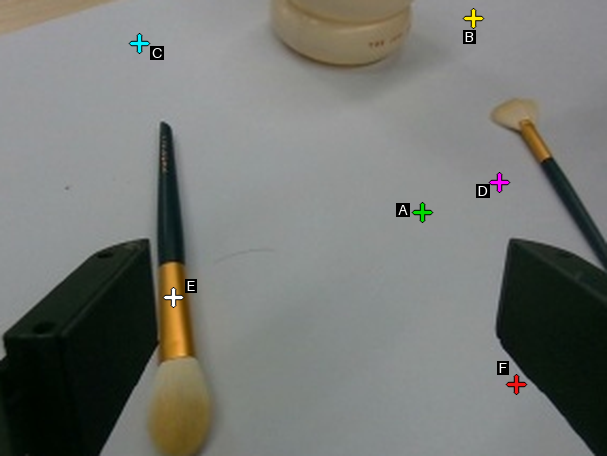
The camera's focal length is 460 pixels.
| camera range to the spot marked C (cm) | 32.5 |
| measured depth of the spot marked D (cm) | 27.1 |
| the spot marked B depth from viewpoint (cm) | 37.8 |
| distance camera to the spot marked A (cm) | 25.3 |
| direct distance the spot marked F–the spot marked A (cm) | 9.7 |
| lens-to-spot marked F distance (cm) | 19.9 |
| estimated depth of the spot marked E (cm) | 19.8 |
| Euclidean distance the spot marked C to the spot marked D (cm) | 25.9 |
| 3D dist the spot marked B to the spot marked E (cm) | 33.2 |
